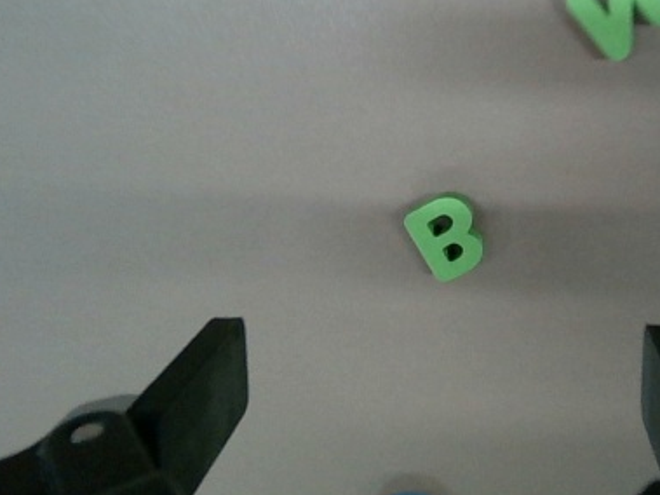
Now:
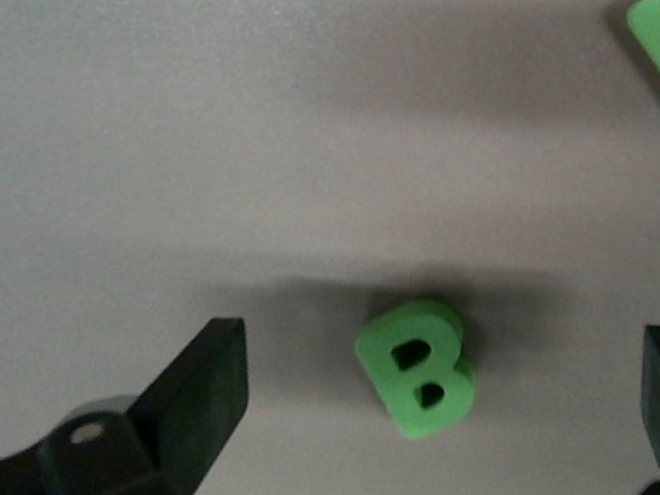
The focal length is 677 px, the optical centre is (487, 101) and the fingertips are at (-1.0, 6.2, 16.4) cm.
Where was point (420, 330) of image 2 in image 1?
[445, 208]
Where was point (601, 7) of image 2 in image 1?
out of view
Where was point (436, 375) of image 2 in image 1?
[456, 238]
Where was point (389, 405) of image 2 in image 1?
[427, 259]
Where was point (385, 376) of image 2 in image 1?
[424, 241]
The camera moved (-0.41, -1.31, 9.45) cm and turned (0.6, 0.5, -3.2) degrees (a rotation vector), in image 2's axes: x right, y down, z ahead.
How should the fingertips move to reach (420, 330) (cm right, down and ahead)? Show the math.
In image 1: (445, 208)
Lens distortion: small
Without the rotation = (445, 208) rotated by (-0.6, -0.5, 3.2) degrees = (433, 213)
Shift in y = 213 - 330 = -117 px
Pixels from centre = 213 - 101 = 112 px
Depth = (focal length · move down - pixels from centre · move ahead) / shift = (677 · (-1.31) - 112 · 9.45) / (-117) = (-886.87 - 1058.4) / (-117) = -1945.27 / (-117) = 16.6 cm
Right of the camera = (x - centre x) · depth / focal length = (420 - 487) · 16.6 / 677 = -1.6 cm
Down from the camera = (y - centre y) · depth / focal length = (330 - 101) · 16.6 / 677 = 5.6 cm
Offset = (right, down, depth) - fingertips = (-1.6, 5.6, 16.6) - (-1.0, 6.2, 16.4) = (-0.6, -0.6, 0.2) cm
Is that point where the fingertips would close? yes
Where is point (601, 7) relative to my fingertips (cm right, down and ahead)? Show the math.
In image 1: out of view, so can't triangulate
Depth ≈ 16.2 cm
Right of the camera = (x - centre x) · depth / focal length = (601 - 487) · 16.2 / 677 = 2.7 cm
Down from the camera = (y - centre y) · depth / focal length = (7 - 101) · 16.2 / 677 = -2.2 cm
Offset = (right, down, depth) - fingertips = (2.7, -2.2, 16.2) - (-1.0, 6.2, 16.4) = (3.7, -8.4, -0.2) cm
Is that point where the fingertips would close? no
